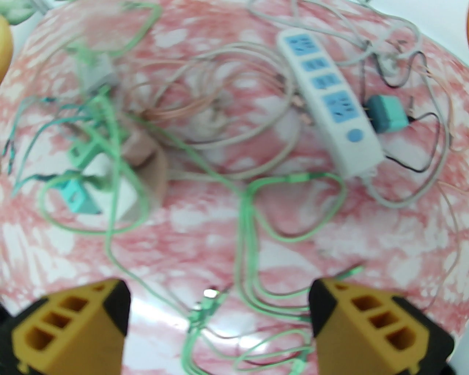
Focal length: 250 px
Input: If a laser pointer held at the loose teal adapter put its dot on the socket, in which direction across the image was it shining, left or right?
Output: left
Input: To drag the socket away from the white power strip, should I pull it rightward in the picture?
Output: no
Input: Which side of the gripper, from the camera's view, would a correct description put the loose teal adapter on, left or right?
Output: right
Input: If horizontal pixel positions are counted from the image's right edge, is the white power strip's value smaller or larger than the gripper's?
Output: smaller
